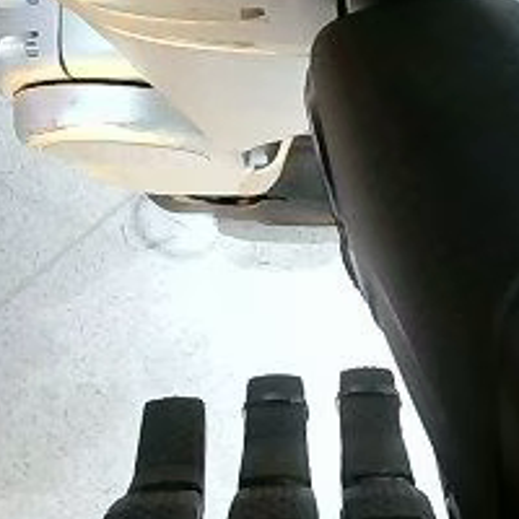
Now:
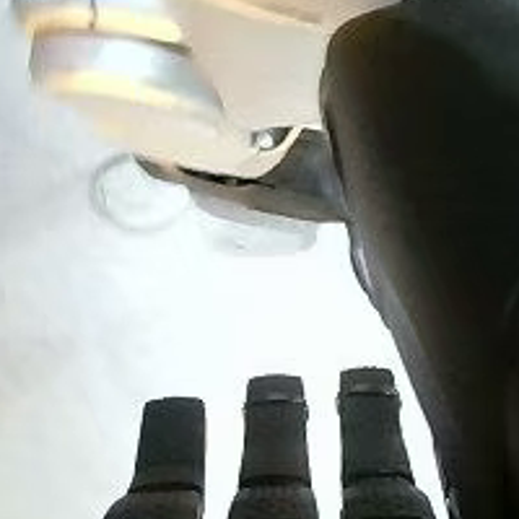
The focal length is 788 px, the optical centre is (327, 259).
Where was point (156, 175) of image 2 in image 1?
[172, 207]
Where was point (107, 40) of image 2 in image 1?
[82, 86]
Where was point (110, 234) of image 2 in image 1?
[141, 273]
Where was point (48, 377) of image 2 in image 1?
[104, 421]
